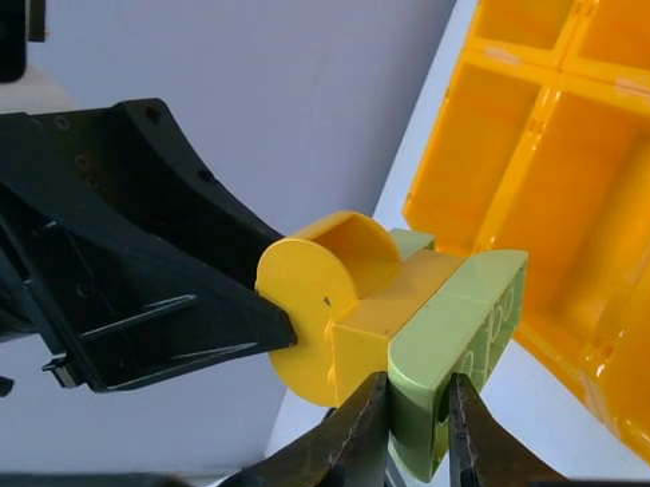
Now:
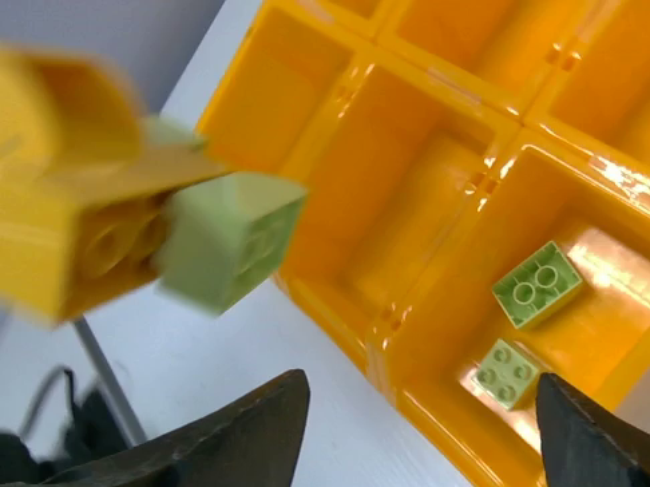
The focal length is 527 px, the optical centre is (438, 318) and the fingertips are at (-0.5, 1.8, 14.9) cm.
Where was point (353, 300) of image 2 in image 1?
[566, 327]
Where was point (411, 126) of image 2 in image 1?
[606, 142]
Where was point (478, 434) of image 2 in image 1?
out of view
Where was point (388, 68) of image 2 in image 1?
[575, 92]
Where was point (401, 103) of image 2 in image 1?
[594, 122]
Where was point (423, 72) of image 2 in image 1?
[611, 86]
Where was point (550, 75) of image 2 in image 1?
out of view
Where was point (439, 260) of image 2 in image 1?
[649, 278]
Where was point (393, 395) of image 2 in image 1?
[616, 426]
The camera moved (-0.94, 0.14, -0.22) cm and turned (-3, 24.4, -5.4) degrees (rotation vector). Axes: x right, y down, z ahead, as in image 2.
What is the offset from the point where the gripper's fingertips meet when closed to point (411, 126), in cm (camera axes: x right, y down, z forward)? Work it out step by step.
Match in image 1: (606, 142)
Lens distortion: small, but the parallax is too slight for a reliable depth
Estimated depth ≈ 36.4 cm
Right of the camera = (x − centre x) × depth / focal length = (411 − 438) × 36.4 / 527 = -1.9 cm
Down from the camera = (y − centre y) × depth / focal length = (126 − 318) × 36.4 / 527 = -13.3 cm
Offset = (right, down, depth) − fingertips = (-1.9, -13.3, 36.4) − (-0.5, 1.8, 14.9) = (-1.4, -15.1, 21.5) cm
Between the fingers? no
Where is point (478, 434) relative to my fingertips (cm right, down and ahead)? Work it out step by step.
Match in image 1: out of view, so can't triangulate
Estimated depth ≈ 31.4 cm
Right of the camera = (x − centre x) × depth / focal length = (478 − 438) × 31.4 / 527 = 2.4 cm
Down from the camera = (y − centre y) × depth / focal length = (434 − 318) × 31.4 / 527 = 6.9 cm
Offset = (right, down, depth) − fingertips = (2.4, 6.9, 31.4) − (-0.5, 1.8, 14.9) = (2.9, 5.1, 16.5) cm
Between the fingers? no
